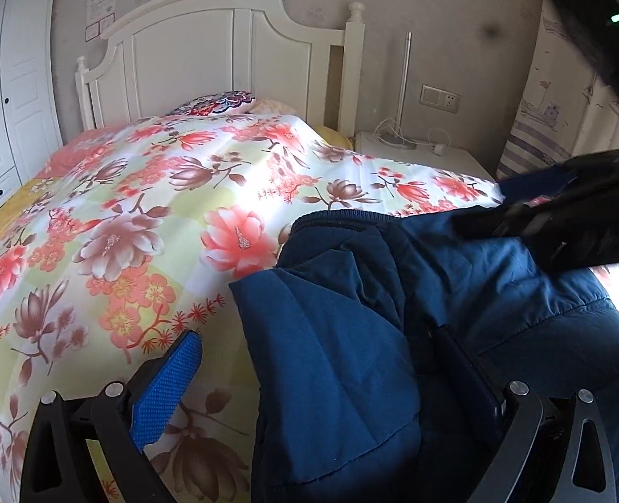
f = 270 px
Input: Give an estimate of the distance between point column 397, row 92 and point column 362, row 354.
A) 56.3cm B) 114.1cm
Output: B
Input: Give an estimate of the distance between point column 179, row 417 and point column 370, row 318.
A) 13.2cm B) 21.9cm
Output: A
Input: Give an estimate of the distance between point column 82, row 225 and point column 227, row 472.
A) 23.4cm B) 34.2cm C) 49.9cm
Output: A
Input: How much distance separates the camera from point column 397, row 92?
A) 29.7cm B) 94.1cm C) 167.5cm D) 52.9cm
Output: B
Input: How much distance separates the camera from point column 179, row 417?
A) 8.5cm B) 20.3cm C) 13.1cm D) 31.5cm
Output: C
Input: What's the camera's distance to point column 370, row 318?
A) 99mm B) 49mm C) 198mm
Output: A
